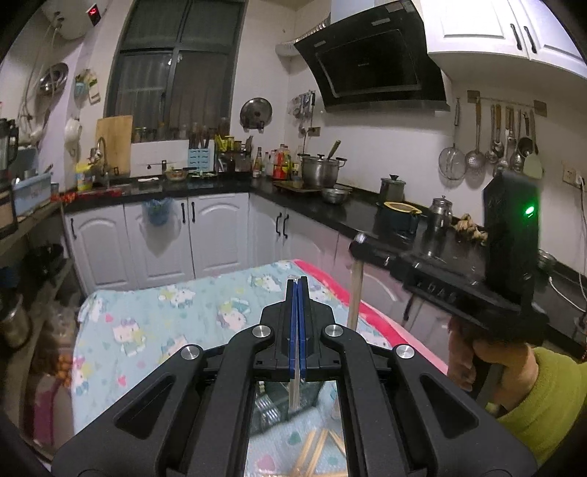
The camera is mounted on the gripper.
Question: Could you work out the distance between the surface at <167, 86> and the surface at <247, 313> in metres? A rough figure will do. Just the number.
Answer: 2.0

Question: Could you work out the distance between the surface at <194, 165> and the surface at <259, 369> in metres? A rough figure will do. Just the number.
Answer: 1.9

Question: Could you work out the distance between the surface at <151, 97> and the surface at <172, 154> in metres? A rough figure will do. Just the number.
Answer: 0.6

